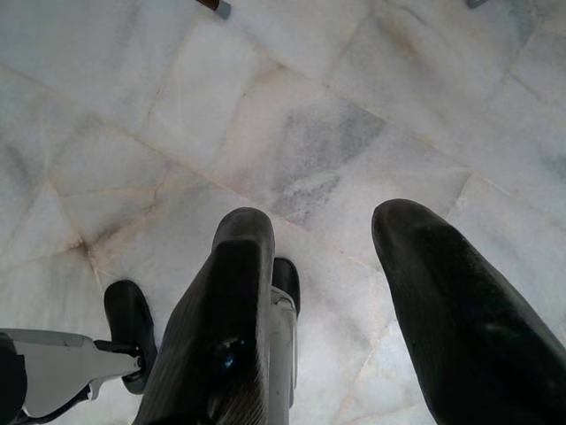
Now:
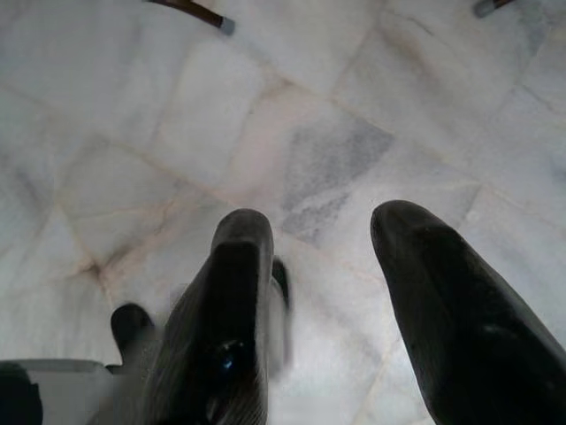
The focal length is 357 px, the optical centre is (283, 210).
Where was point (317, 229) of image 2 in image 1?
[307, 212]
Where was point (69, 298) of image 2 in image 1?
[56, 277]
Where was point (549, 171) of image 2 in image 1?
[538, 159]
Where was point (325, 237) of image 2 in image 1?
[316, 220]
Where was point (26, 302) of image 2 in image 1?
[12, 279]
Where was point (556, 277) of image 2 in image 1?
[544, 265]
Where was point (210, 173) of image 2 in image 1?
[202, 153]
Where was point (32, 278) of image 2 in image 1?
[19, 255]
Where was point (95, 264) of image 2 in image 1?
[83, 242]
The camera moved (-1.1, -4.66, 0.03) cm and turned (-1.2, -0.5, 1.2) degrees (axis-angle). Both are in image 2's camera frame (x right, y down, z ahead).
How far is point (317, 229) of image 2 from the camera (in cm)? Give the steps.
Match in image 1: (307, 212)
Lens distortion: small
Corrected for the turn = (307, 212) rotated by (1.2, 0.5, -1.2) degrees = (310, 204)
Shift in y = 204 − 229 = -25 px
Pixels from centre = 204 − 210 = -6 px
Depth = (focal length × move down − pixels from centre × move ahead) / shift = (357 × (-4.66) − (-6) × 0.03) / (-25) = (-1663.62 − (-0.18)) / (-25) = -1663.44 / (-25) = 66.5 cm
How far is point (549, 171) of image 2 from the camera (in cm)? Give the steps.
Match in image 1: (538, 159)
Lens distortion: small
Corrected for the turn = (538, 159) rotated by (1.2, 0.5, -1.2) degrees = (542, 146)
Shift in y = 146 − 171 = -25 px
Pixels from centre = 146 − 210 = -64 px
Depth = (focal length × move down − pixels from centre × move ahead) / shift = (357 × (-4.66) − (-64) × 0.03) / (-25) = (-1663.62 − (-1.92)) / (-25) = -1661.7 / (-25) = 66.5 cm
